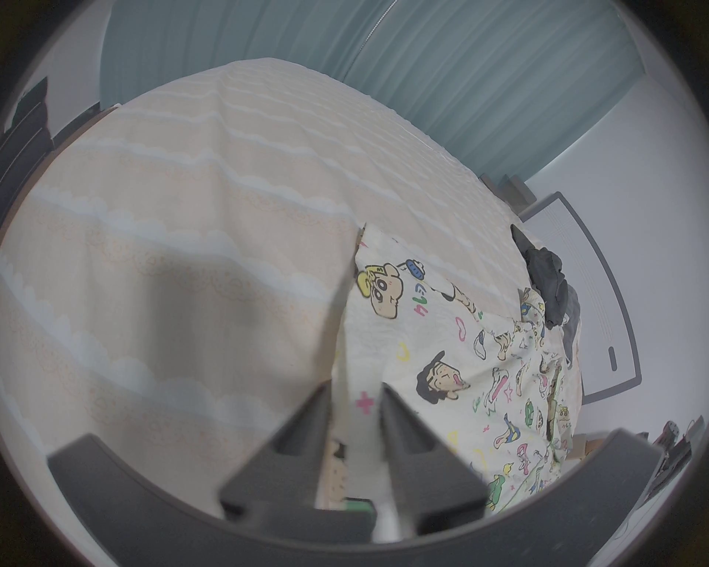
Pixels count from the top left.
Guess how far the spot at (518, 370) is from the lens. Roughly is fine. Answer: 189 millimeters
Measure the straight-line distance from the spot at (374, 240) to the spot at (518, 370). Roughly is fine. Answer: 252 millimeters
distance camera the spot at (505, 167)
Roughly is fine. Answer: 1208 millimeters
Between the spot at (374, 240) and the spot at (303, 124), how much farther out is the latter? Roughly is fine. Answer: 69 millimeters
camera to the spot at (223, 183) distance pls
Roughly is fine. Answer: 120 millimeters
